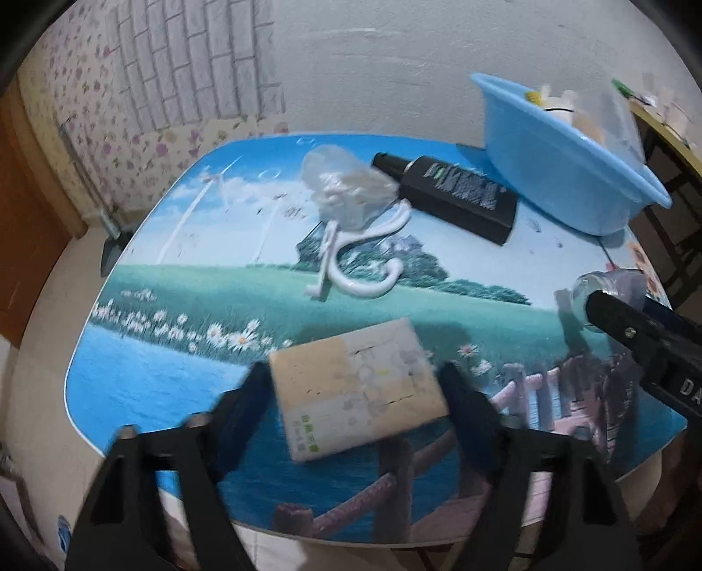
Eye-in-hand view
[request] Could you estimate how much farther the spot at (449, 263) is from the camera than the spot at (287, 458)?
[reply] 6 centimetres.
[request] Which of the spot at (480, 92) and the spot at (439, 460) is at the front, depth-wise?
[reply] The spot at (439, 460).
[request] Say how far the spot at (287, 458) is from the spot at (449, 263).
[reply] 14 centimetres.
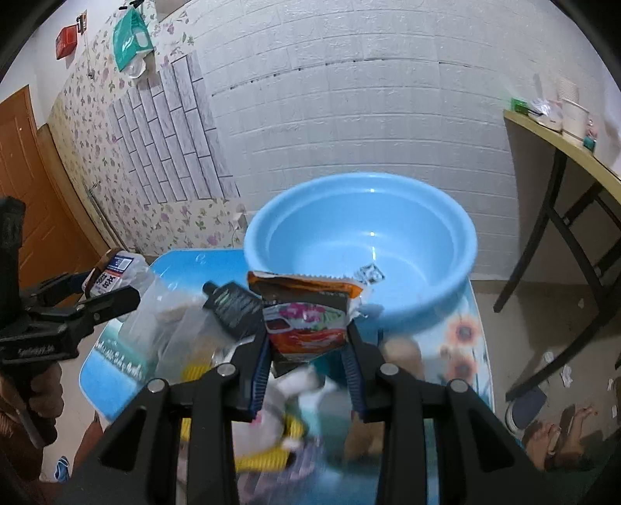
[request] Could you estimate how much farther the spot at (242, 225) is from the camera than the spot at (251, 392)?
[reply] 83 centimetres.
[request] Which of the spot at (382, 236) and the spot at (146, 110) is at the front, depth-wise?
[reply] The spot at (382, 236).
[request] Say how far the spot at (382, 236) is from the spot at (251, 392).
[reply] 31 centimetres.
